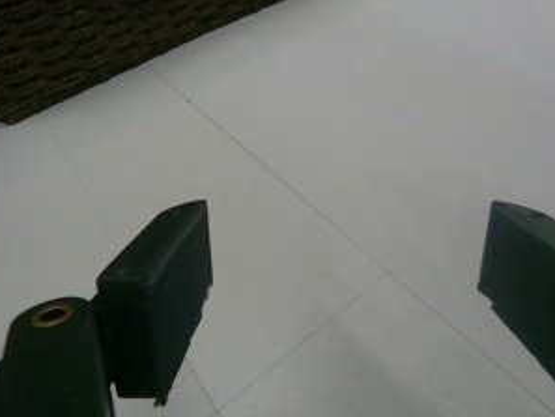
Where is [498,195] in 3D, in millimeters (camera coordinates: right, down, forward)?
(112, -7, 197)

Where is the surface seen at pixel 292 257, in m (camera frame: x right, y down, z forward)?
(0.008, 0.024, 0.197)

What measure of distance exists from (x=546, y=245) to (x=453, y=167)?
0.493 feet

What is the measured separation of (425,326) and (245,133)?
0.17 meters

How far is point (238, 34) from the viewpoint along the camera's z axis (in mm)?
362

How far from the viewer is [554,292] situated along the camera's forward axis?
73mm

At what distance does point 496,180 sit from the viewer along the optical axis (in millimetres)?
204

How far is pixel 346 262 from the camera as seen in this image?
0.621ft

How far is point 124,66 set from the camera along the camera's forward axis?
0.35 m

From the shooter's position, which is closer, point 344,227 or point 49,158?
point 344,227

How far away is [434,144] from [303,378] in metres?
0.15

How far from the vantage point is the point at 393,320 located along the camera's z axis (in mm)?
167

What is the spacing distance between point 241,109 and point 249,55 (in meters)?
0.07

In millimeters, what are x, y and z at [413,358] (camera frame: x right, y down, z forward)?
(54, 59, 155)

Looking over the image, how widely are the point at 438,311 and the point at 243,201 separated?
11.6 cm

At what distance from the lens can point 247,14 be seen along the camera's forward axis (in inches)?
15.08

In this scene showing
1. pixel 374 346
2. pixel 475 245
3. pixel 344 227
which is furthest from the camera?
pixel 344 227

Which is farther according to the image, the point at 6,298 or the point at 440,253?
the point at 6,298

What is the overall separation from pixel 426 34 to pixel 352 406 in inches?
10.99

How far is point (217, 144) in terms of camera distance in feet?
0.87

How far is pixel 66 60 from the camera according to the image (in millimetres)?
321

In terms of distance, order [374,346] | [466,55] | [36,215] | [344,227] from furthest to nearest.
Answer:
[466,55], [36,215], [344,227], [374,346]
